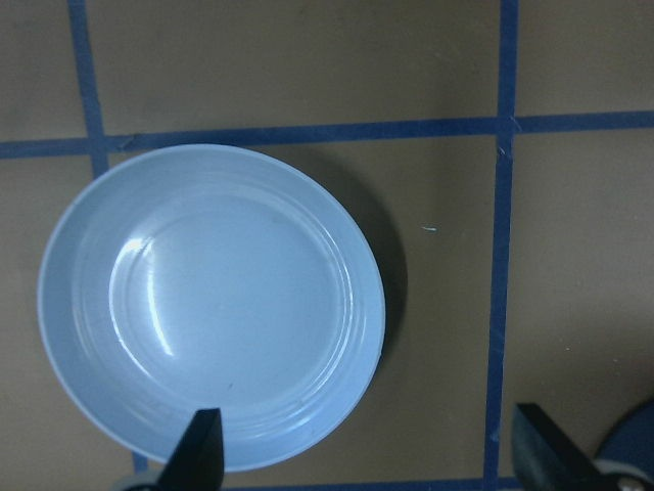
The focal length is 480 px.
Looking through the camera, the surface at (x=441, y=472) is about 32.2 centimeters away.
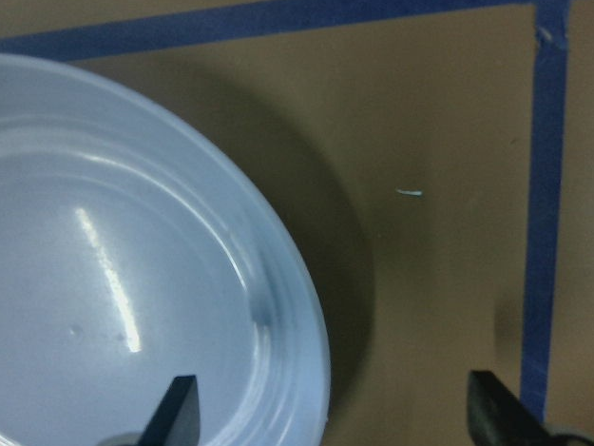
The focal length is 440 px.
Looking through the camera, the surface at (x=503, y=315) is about 15.8 centimeters away.
